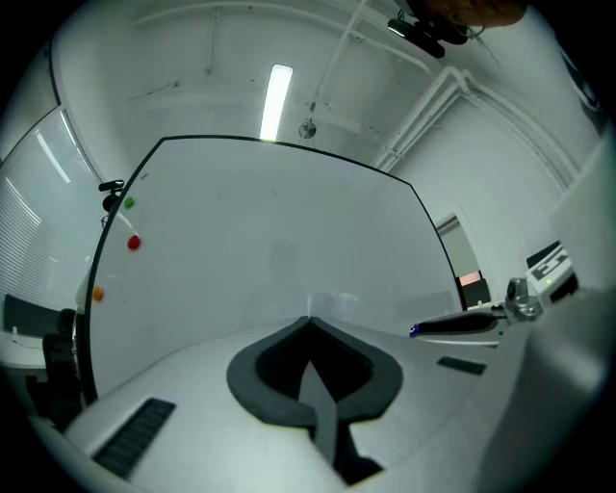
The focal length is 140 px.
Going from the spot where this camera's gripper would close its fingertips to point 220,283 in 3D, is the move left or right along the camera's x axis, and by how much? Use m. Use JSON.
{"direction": "left", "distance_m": 0.157}

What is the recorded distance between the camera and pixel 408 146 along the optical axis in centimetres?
155.6

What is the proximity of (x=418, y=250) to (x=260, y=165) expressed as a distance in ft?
1.950

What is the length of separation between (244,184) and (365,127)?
266.8 centimetres

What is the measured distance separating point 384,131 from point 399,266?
2.805 metres

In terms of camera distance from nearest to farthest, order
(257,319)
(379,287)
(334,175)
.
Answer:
1. (257,319)
2. (379,287)
3. (334,175)

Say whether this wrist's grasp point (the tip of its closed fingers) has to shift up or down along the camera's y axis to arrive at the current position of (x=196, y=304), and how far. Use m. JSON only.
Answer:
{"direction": "down", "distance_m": 0.042}

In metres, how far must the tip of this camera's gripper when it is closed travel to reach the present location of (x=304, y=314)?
0.149

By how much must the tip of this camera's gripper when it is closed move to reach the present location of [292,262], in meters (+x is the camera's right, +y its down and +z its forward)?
(-0.040, -0.023, 0.171)

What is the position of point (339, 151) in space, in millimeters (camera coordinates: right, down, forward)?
(557, -1715, 2319)

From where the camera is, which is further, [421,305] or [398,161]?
[398,161]

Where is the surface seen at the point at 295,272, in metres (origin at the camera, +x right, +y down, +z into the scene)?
(-0.025, 0.050, 0.274)

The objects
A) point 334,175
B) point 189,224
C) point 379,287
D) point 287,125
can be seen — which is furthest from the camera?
point 287,125

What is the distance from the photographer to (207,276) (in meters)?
0.219

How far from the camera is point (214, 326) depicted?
0.625 feet

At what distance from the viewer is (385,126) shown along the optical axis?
6.184 feet

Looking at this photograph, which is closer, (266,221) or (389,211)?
(266,221)

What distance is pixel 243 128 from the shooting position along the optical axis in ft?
5.818

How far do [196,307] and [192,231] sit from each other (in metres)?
0.144

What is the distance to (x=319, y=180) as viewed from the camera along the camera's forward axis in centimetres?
42.5

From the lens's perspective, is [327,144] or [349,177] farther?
[327,144]

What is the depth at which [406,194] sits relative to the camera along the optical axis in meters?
0.629

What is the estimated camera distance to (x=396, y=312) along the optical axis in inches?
12.13

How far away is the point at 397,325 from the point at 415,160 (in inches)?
97.28

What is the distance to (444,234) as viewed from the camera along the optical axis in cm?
147.4

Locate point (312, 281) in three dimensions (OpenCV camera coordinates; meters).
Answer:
(0.008, 0.068, 0.276)

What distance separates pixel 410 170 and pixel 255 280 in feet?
8.469
